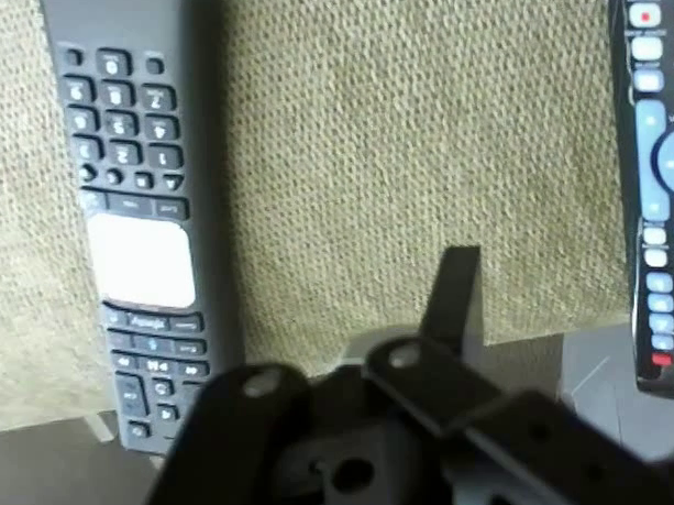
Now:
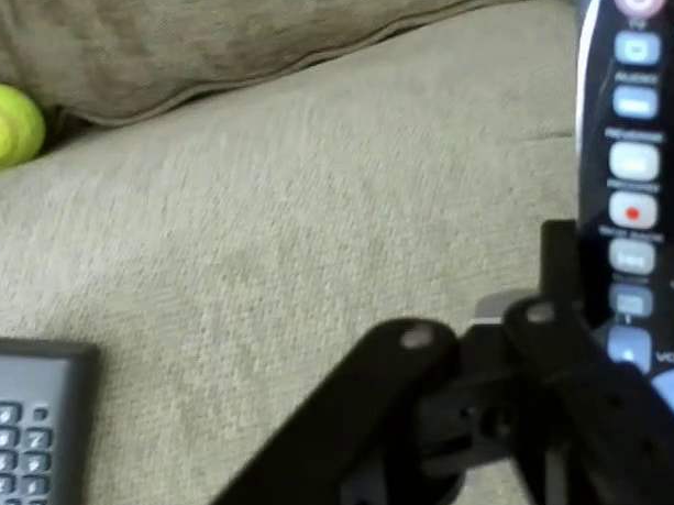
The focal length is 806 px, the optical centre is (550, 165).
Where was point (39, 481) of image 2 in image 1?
[169, 151]
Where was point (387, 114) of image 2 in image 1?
out of view
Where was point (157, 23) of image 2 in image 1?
out of view
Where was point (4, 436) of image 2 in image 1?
[117, 92]
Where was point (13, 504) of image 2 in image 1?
[145, 177]
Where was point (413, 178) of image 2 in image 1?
out of view
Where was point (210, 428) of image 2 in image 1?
[375, 96]
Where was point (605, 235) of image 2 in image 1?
moved
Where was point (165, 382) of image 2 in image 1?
[311, 32]
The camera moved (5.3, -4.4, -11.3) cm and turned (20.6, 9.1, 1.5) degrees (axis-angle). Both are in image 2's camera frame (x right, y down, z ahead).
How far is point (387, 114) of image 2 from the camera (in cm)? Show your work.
Match in image 1: out of view, so can't triangulate
Estimated depth ≈ 43.0 cm
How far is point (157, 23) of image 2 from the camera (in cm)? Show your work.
Match in image 1: out of view, so can't triangulate
Estimated depth ≈ 59.1 cm
